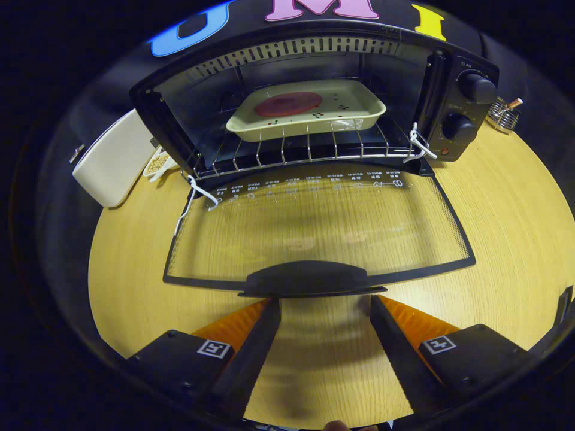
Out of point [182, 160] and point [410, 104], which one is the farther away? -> Point [182, 160].
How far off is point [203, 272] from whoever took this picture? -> 184 mm.
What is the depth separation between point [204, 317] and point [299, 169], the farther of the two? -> 68 mm.
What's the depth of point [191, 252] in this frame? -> 200 mm.
